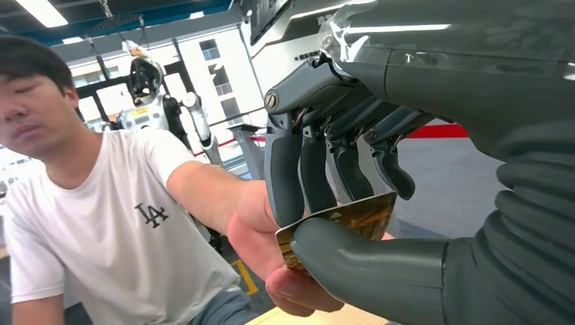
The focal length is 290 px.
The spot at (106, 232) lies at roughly 54 cm from the camera.
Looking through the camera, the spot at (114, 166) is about 57 cm away.
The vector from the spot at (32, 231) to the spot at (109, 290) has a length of 18 cm.
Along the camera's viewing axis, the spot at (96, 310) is 54 cm out.
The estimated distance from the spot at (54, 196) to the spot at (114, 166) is 12 cm.
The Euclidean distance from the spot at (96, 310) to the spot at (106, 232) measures 15 cm.
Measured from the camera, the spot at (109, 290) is 54 cm away.
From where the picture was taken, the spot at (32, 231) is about 54 cm away.
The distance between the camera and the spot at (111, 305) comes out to 55 cm.
